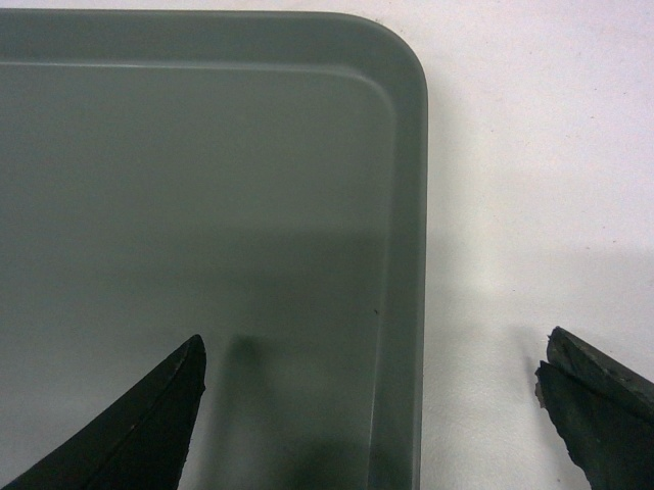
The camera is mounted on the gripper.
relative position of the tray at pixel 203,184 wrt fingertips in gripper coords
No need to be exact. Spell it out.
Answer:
Five centimetres to the left, then two centimetres up, then five centimetres forward
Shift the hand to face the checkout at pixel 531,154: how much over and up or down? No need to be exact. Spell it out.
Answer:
Five centimetres to the right, then three centimetres up
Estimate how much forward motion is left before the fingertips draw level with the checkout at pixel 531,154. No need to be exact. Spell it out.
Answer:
Six centimetres
